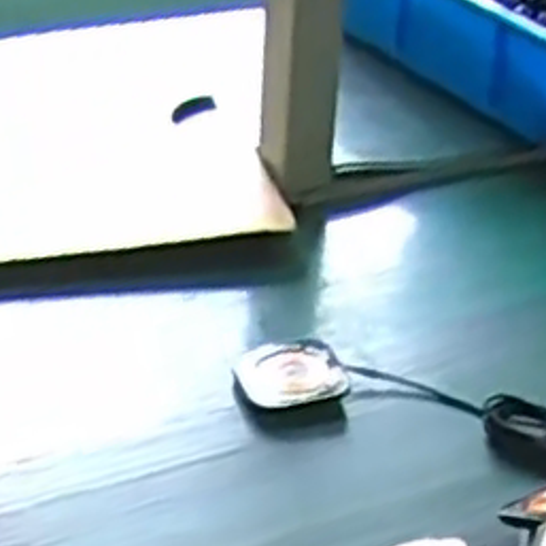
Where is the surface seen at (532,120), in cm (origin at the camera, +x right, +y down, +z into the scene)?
(20.5, -12.0, 101.9)

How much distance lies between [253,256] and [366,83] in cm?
28.7

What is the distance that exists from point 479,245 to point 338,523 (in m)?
0.321

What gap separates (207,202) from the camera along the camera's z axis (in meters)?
0.882

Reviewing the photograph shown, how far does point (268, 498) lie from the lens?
0.661 meters

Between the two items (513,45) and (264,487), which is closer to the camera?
(264,487)

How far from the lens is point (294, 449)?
2.270 ft

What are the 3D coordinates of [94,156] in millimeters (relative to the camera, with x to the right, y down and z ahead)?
(-130, -84, 952)

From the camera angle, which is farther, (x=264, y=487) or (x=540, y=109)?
(x=540, y=109)

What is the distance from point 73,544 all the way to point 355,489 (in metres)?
0.155

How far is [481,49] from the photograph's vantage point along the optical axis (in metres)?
1.032

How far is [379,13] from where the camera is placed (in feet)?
3.745

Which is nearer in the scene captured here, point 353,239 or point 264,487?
point 264,487

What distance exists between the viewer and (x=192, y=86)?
3.589 feet

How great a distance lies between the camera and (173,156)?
0.953 m

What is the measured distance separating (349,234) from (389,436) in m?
0.314

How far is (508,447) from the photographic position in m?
0.691

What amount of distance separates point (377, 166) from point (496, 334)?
0.200 meters

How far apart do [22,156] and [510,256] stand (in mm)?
360

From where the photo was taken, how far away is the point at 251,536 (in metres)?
0.636

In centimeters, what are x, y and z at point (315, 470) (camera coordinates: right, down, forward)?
(2.3, 10.7, 68.3)
